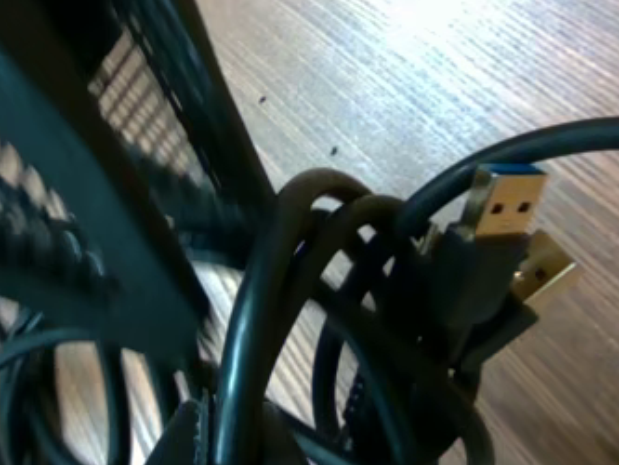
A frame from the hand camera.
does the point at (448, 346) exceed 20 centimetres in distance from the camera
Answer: No
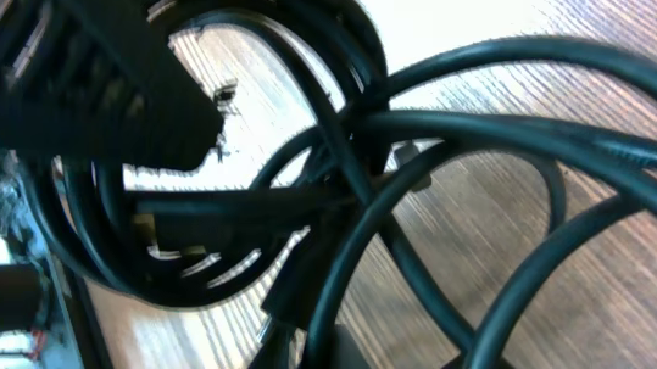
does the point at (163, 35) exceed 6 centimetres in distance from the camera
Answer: Yes
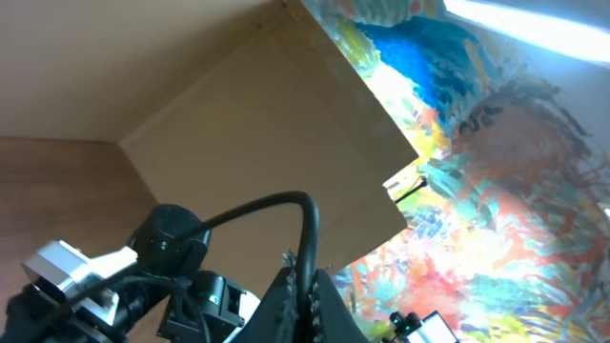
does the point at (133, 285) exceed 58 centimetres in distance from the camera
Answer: No
